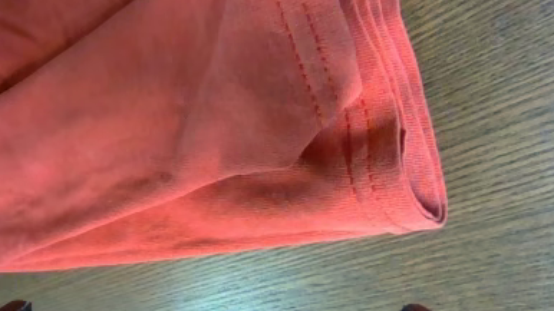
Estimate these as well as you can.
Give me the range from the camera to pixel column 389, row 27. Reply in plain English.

Its depth is about 0.130 m.

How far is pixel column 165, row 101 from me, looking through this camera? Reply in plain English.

0.160 m, roughly.

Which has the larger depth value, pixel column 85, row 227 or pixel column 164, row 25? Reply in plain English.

Pixel column 85, row 227 lies farther out.

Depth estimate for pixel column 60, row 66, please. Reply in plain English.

Around 0.170 m.

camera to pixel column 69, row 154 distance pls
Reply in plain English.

Maybe 0.183 m.

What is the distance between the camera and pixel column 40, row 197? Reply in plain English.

Maybe 0.198 m.

